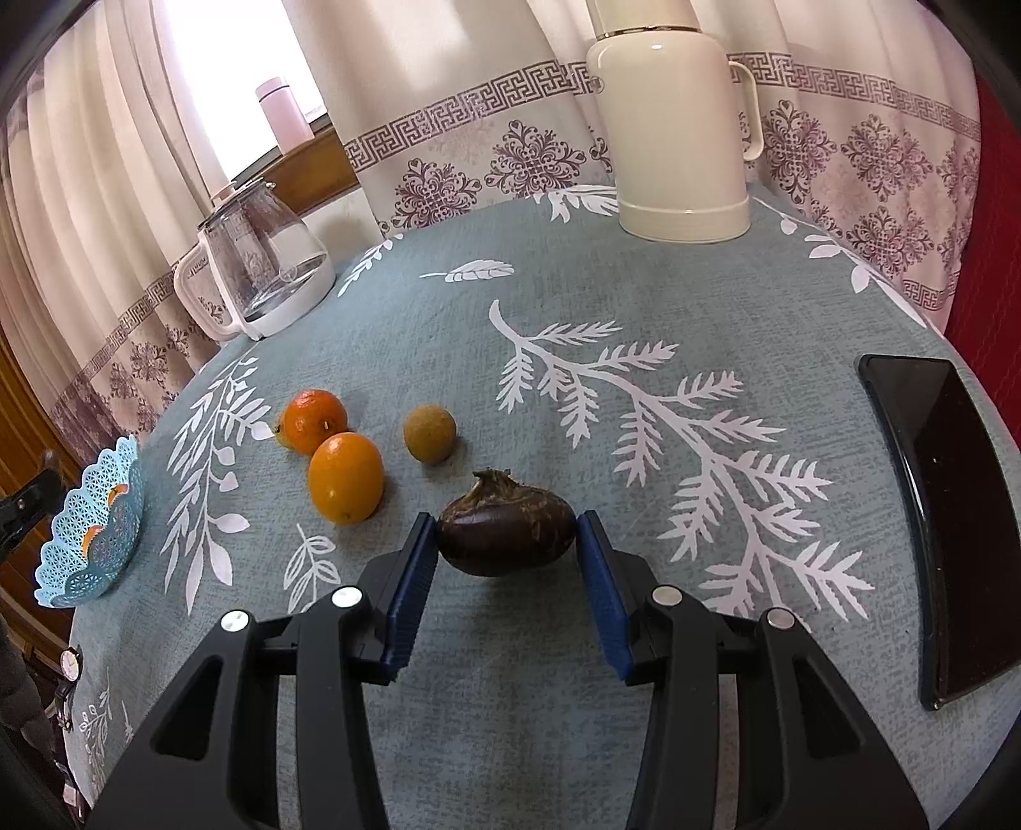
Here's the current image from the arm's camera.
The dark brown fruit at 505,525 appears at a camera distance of 10.6 centimeters.
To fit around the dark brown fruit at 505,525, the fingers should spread 3.7 centimeters.
